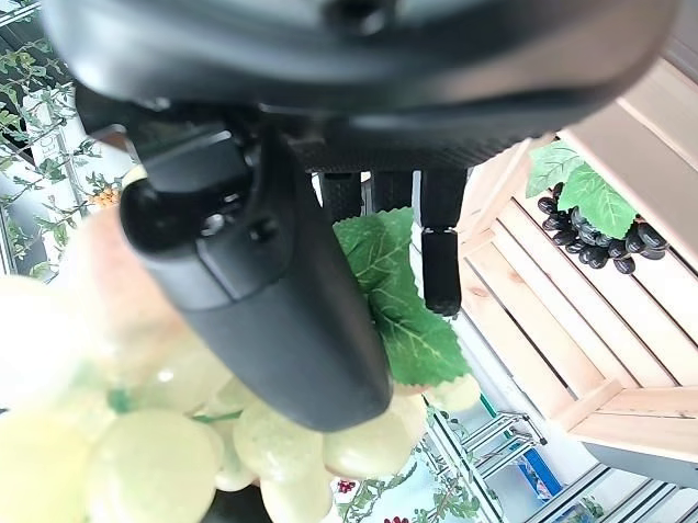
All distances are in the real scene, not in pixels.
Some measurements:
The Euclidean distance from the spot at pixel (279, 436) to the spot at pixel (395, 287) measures 5.4 cm.
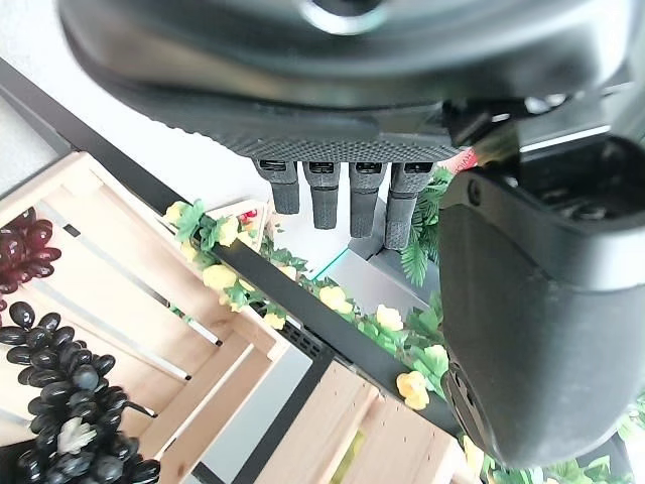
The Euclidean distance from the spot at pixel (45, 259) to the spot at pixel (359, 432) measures 40.0 cm.
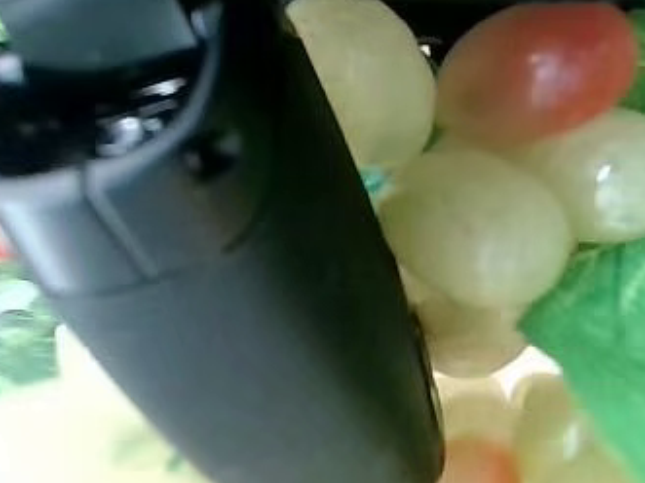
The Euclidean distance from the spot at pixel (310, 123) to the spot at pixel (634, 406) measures 6.8 cm.
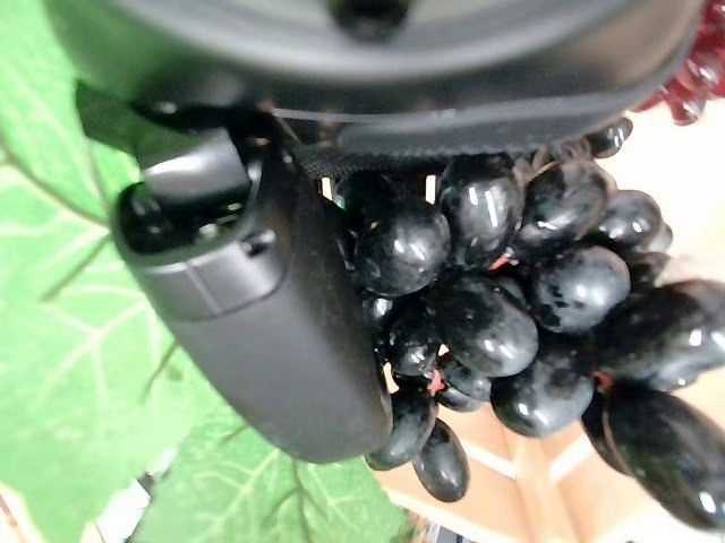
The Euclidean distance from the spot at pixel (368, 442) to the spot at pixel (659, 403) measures 7.0 cm.
